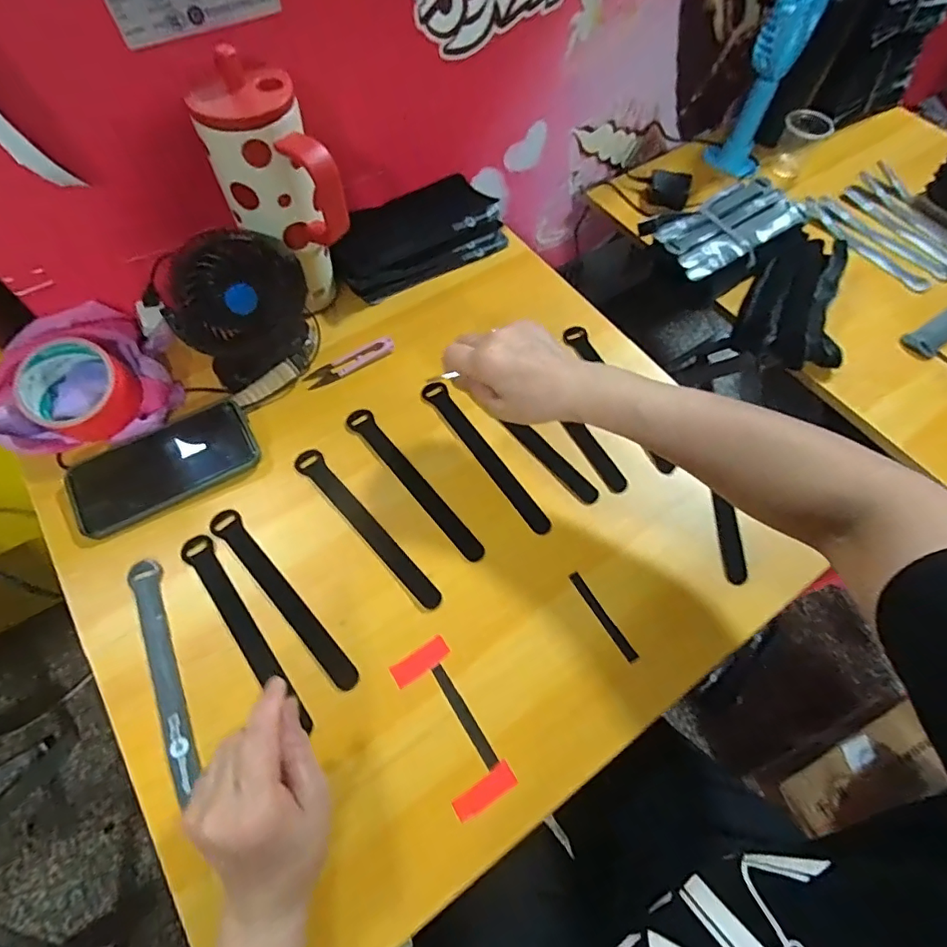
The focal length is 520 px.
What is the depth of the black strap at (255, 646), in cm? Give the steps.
Edges: (198, 535), (309, 733)
Actual size ≈ 18.9 cm
Size in the image = √((309 − 198)² + (733 − 535)²) = 227 px
Depth = focal length × actual size ÷ size in the image = 520 × 18.9 ÷ 227 = 43.3 cm
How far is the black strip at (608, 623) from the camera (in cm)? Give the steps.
Edges: (570, 574), (636, 661)
Actual size ≈ 9.3 cm
Size in the image = √((636 − 570)² + (661 − 574)²) = 109 px
Depth = focal length × actual size ÷ size in the image = 520 × 9.3 ÷ 109 = 44.4 cm
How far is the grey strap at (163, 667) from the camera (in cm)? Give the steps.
Edges: (141, 560), (188, 798)
Actual size ≈ 19.4 cm
Size in the image = √((188 − 141)² + (798 − 560)²) = 243 px
Depth = focal length × actual size ÷ size in the image = 520 × 19.4 ÷ 243 = 41.5 cm
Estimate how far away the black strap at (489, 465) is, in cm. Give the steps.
Edges: (427, 384), (549, 530)
Actual size ≈ 18.7 cm
Size in the image = √((549 − 427)² + (530 − 384)²) = 190 px
Depth = focal length × actual size ÷ size in the image = 520 × 18.7 ÷ 190 = 51.2 cm
